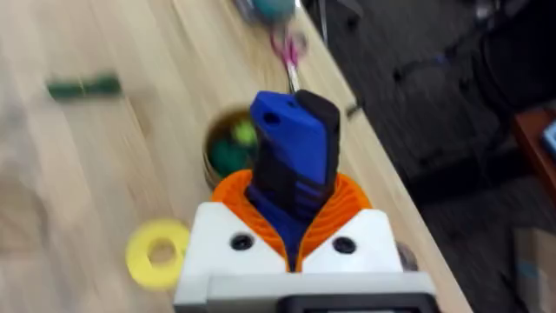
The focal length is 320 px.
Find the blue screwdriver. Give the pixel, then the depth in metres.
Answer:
(291, 152), 0.145 metres

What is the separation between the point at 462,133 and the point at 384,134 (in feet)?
2.18

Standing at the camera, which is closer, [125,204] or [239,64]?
[125,204]

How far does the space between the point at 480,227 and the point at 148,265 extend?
209.6cm

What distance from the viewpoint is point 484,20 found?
250.5 centimetres

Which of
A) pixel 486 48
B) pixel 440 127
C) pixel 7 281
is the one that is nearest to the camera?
pixel 7 281

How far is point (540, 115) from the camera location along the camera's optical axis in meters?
1.09

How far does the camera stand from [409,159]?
202.4 centimetres

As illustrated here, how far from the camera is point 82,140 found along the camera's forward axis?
47.1cm

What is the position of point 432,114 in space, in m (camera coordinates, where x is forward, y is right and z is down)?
(2.214, 1.051, -0.264)

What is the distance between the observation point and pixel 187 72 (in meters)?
0.57

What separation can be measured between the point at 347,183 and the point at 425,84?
7.946ft

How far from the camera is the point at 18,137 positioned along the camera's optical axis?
0.45 m

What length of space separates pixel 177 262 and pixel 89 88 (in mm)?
298

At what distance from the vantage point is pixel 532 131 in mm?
1051

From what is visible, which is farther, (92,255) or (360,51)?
(360,51)

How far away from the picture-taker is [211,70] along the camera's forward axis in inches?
22.94

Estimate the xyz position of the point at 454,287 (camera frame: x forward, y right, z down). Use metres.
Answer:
(0.595, 0.326, 0.255)
